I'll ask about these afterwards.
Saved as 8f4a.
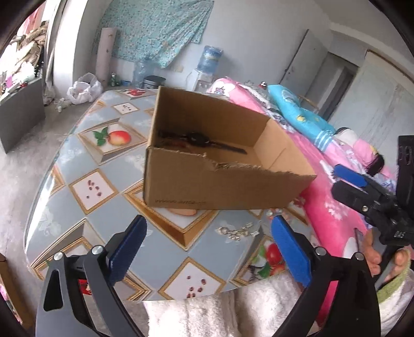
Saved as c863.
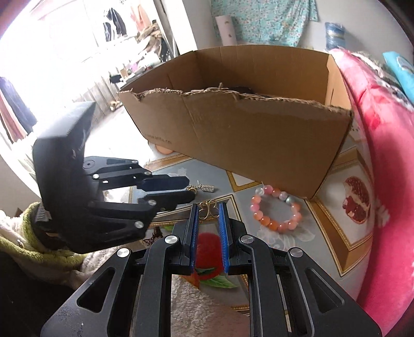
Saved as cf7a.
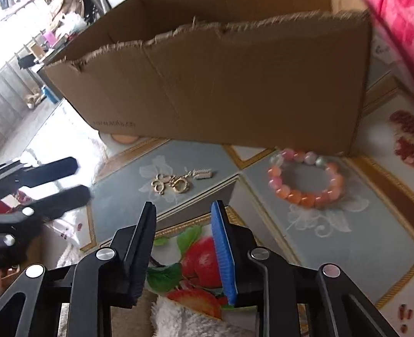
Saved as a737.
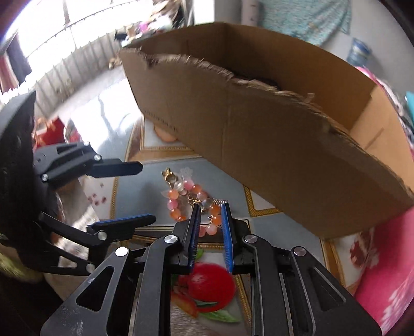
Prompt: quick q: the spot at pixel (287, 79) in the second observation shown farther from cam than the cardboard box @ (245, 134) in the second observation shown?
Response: Yes

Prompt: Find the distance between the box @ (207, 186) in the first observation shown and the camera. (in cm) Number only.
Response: 21.5

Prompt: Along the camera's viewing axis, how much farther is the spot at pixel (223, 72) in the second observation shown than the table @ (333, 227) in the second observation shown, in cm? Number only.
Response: 19.5

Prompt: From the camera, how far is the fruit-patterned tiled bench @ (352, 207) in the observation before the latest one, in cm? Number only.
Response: 14.1

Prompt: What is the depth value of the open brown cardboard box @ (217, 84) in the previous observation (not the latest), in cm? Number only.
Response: 14.8

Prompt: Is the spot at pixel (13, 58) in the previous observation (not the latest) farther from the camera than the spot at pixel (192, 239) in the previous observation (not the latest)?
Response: Yes

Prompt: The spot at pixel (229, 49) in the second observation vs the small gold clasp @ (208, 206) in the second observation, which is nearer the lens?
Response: small gold clasp @ (208, 206) in the second observation

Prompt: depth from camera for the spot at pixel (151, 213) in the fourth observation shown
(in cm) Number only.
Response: 14.8

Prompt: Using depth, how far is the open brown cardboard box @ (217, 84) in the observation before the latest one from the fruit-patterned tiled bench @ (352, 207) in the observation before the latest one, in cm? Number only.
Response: 12.6

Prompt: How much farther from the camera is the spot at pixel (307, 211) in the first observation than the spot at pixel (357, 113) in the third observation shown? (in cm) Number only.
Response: 28.4

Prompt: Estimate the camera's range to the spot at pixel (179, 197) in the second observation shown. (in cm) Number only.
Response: 16.7

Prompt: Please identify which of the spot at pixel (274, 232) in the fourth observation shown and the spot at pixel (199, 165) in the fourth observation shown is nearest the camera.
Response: spot at pixel (274, 232) in the fourth observation shown

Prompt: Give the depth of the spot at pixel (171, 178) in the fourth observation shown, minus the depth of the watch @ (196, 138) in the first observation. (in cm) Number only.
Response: -20.7

